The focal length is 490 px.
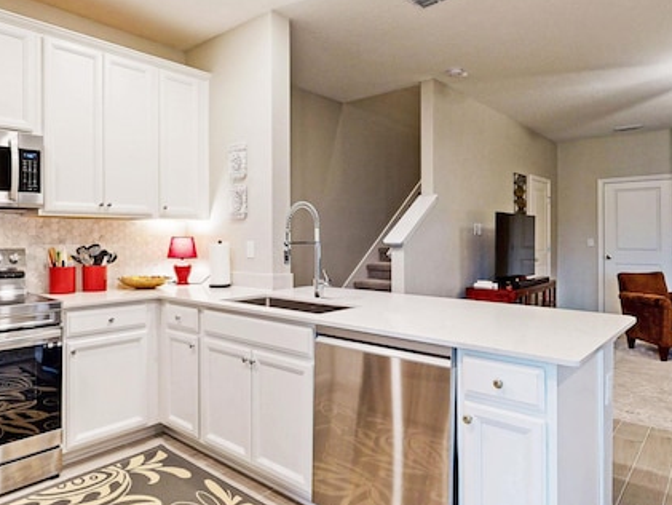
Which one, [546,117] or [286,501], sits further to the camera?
[546,117]

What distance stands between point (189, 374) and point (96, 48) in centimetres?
207

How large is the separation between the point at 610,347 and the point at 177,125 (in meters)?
2.81

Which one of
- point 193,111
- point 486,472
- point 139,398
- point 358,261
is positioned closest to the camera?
point 486,472

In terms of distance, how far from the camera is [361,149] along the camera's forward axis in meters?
5.85

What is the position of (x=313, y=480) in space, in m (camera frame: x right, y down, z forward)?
(-0.11, 1.00, 2.20)

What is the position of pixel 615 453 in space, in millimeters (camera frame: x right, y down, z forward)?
(1623, 1176, 3192)

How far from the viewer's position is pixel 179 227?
12.1 ft

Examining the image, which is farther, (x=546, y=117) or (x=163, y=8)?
(x=546, y=117)

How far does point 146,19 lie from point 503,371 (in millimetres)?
3103

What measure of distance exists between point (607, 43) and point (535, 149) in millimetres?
3374

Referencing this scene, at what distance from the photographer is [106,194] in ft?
9.58

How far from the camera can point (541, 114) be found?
20.8 ft

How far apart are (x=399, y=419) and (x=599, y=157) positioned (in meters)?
7.35

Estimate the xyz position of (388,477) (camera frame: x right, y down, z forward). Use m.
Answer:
(0.19, 0.86, 1.96)

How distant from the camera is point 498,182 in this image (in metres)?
6.24

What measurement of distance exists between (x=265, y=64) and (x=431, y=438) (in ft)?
8.12

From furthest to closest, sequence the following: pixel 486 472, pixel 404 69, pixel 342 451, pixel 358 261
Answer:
pixel 358 261 > pixel 404 69 > pixel 342 451 > pixel 486 472

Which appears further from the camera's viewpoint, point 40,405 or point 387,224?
point 387,224

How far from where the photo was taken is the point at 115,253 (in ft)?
10.8

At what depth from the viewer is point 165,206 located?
326cm

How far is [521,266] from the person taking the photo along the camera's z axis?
5930 millimetres

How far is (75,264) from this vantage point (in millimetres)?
3065
